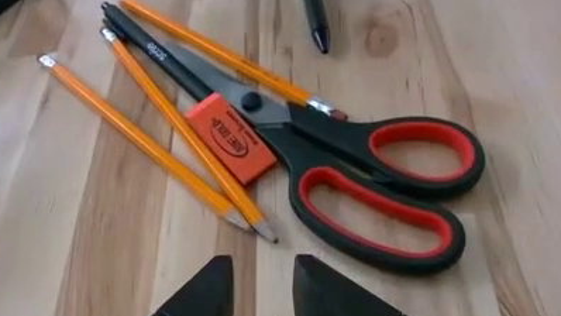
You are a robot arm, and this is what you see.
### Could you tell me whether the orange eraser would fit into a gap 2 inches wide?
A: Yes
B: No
A

